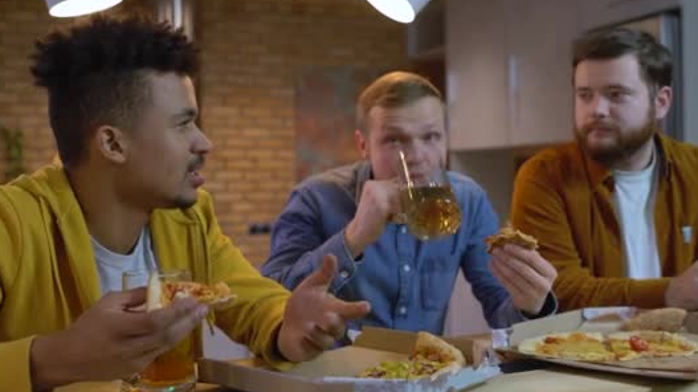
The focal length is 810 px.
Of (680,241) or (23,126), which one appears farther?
(23,126)

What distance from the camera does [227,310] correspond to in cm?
171

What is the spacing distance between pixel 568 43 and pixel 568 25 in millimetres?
89

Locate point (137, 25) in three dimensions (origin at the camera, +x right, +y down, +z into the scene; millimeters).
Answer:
(-440, -354, 1679)

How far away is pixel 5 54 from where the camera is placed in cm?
516

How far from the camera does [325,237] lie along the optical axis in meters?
2.24

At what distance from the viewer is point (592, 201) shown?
223 cm

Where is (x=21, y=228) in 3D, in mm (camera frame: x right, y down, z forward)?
(-584, 58, 1452)

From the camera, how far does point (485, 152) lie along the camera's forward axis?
5.37m

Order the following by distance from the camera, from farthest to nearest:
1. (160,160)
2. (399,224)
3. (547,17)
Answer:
(547,17)
(399,224)
(160,160)

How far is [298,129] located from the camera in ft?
19.0

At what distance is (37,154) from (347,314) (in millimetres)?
4395

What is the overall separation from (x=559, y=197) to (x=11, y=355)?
1534 millimetres

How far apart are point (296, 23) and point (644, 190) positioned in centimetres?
390

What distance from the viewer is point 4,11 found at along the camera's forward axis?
16.9 feet

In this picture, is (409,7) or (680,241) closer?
(409,7)

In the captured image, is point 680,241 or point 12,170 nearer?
point 680,241

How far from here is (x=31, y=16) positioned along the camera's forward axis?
5212 millimetres

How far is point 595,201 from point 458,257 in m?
0.41

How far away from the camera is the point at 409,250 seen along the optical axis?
2249 millimetres

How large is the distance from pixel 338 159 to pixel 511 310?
163 inches

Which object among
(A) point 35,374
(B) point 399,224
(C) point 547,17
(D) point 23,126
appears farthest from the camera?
(D) point 23,126

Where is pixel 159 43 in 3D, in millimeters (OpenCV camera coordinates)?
(-393, -318, 1676)
